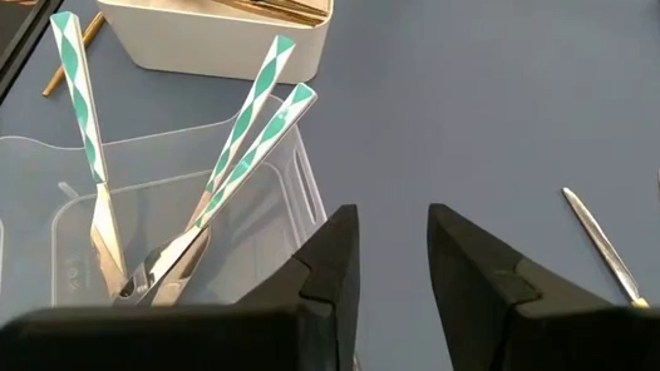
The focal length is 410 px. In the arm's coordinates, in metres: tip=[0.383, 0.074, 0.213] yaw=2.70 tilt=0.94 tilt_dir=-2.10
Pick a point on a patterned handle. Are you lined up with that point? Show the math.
Patterned handle: pixel (65, 24)
Going straight down, the gripper lands at: (327, 353)
Gap right in the picture: about -0.190 m
Gap up in the picture: about 0.182 m
Picture right, in the arm's axes = (cos(yaw), sin(yaw)) = (cos(2.70), sin(2.70)) = (-0.904, 0.427)
Picture up, in the arm's axes = (-sin(yaw), cos(yaw)) = (-0.427, -0.904)
Move = gap right * picture right + gap up * picture up = -0.190 * (-0.904, 0.427) + 0.182 * (-0.427, -0.904) = (0.094, -0.246) m
Goal = tip + move = (0.383, 0.074) + (0.094, -0.246) = (0.477, -0.172) m
Length of the move = sqrt(0.094^2 + (-0.246)^2) = 0.263 m
Lined up (within 0.02 m)? 0.263 >= 0.02, so no
